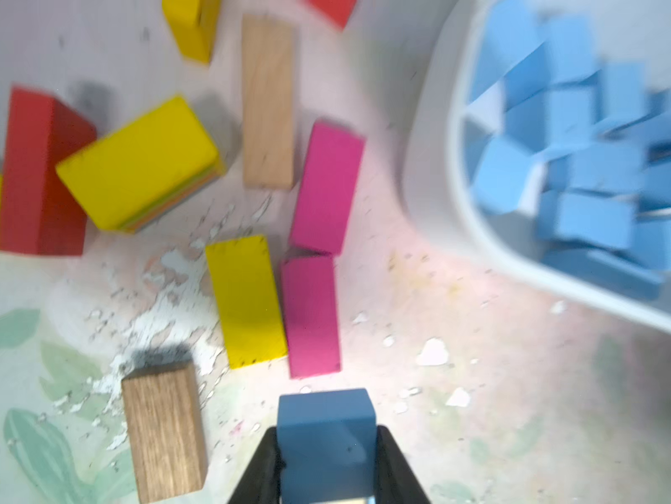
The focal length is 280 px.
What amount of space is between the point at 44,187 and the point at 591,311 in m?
0.326

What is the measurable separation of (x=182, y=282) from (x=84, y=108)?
9.0 centimetres

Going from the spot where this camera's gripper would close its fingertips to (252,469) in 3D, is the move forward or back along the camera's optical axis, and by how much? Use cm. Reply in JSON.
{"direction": "back", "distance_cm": 2.0}

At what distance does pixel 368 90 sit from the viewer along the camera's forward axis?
0.558ft

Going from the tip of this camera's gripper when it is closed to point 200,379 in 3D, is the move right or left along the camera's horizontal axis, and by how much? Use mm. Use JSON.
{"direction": "left", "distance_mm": 71}

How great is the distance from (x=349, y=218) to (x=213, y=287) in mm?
83

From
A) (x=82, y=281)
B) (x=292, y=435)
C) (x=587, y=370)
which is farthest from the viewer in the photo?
(x=587, y=370)

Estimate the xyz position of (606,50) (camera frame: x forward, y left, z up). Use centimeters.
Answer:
(17.1, -15.2, 10.5)

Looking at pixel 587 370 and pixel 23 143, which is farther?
pixel 587 370

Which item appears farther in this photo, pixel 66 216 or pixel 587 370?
pixel 587 370

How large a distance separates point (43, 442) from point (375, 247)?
0.198 meters

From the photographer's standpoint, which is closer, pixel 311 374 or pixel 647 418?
pixel 311 374

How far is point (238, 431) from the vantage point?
5.89 inches

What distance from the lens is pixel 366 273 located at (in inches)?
6.68

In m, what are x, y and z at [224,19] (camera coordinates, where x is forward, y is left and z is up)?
(0.153, 0.059, 0.113)

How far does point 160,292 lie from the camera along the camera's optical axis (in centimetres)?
14.3

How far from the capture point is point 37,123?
0.368 feet

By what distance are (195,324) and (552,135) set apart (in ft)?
0.702

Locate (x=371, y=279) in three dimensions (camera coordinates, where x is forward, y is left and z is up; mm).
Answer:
(170, -21, -17)

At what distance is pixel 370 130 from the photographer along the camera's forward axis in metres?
0.170

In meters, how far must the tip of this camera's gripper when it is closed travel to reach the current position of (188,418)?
0.083

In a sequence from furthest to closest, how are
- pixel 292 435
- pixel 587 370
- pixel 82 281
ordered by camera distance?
pixel 587 370 > pixel 82 281 > pixel 292 435

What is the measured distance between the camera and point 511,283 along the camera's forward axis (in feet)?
0.635

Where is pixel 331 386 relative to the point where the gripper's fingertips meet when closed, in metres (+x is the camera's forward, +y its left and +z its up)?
(0.072, 0.000, -0.019)

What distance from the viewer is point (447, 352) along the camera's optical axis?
182 millimetres

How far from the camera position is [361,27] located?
0.555ft
